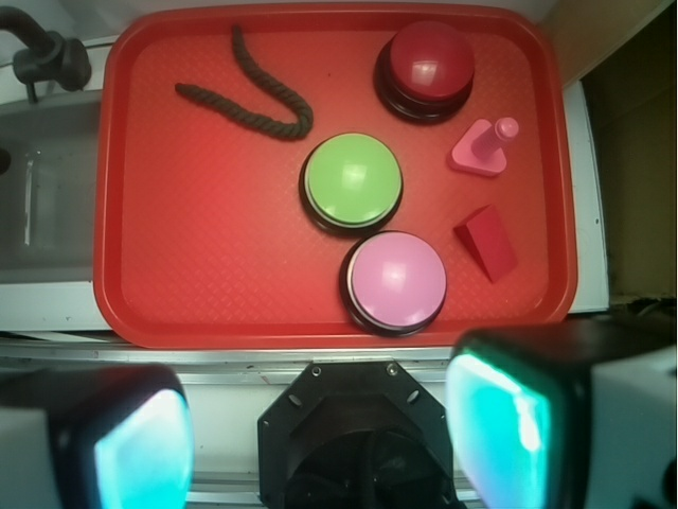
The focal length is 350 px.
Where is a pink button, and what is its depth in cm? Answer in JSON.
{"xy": [398, 279], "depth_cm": 26.4}
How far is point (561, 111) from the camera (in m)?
0.295
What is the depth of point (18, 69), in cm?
27.6
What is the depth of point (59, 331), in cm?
29.5
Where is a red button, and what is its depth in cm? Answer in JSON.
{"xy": [426, 60], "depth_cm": 27.9}
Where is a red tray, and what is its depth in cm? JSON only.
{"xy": [212, 245], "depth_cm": 29.8}
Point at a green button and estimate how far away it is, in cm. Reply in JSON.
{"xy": [352, 180], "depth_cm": 26.9}
